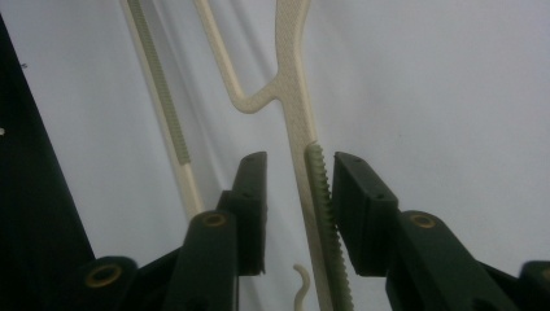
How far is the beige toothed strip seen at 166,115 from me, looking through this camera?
16.9 centimetres
